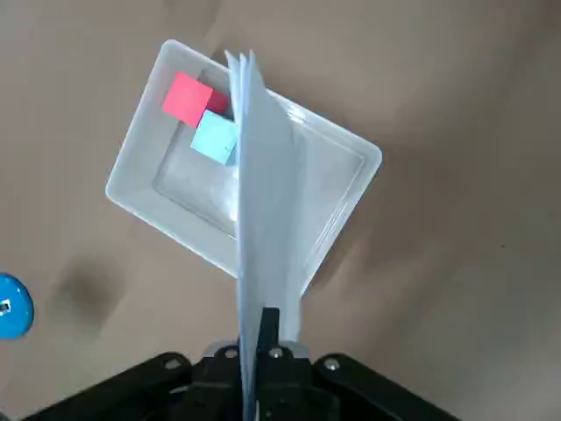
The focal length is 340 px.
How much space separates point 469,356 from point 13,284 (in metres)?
0.842

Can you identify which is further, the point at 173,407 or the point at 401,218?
the point at 401,218

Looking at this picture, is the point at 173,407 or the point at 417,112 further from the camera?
the point at 417,112

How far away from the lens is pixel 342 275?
1.772 feet

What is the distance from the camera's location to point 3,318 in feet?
2.264

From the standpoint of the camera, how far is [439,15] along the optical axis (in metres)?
0.462

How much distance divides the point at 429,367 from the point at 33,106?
2.688ft

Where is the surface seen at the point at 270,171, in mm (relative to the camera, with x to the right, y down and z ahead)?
(-5, -19, 144)

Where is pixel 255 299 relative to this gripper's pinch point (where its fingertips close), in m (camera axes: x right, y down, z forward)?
(-0.002, -0.018, -0.024)

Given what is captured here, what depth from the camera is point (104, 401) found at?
0.282ft

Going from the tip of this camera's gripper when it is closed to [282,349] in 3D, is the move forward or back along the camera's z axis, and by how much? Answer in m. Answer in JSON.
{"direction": "back", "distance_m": 0.045}

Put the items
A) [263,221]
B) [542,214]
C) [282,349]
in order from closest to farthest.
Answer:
[282,349] < [263,221] < [542,214]

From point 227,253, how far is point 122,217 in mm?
236

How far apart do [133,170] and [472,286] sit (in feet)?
1.772

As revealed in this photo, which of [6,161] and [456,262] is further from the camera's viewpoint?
[6,161]

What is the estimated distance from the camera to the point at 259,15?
1.677 feet

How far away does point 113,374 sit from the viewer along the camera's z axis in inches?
26.16

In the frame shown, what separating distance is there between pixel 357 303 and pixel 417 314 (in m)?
0.093

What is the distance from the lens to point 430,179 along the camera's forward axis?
19.40 inches

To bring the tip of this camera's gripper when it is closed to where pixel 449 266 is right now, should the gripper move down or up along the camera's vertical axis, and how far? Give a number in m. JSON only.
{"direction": "down", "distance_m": 0.025}

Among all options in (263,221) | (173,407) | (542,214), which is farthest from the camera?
(542,214)

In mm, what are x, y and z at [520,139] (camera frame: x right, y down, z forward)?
(326, -103, 462)

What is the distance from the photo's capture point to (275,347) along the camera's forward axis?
0.115 m

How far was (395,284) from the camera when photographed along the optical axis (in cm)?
52.4

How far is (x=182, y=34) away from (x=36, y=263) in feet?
1.707

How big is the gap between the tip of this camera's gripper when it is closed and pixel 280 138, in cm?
8.7

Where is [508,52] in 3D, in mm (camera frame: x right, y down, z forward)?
(303, -218, 451)
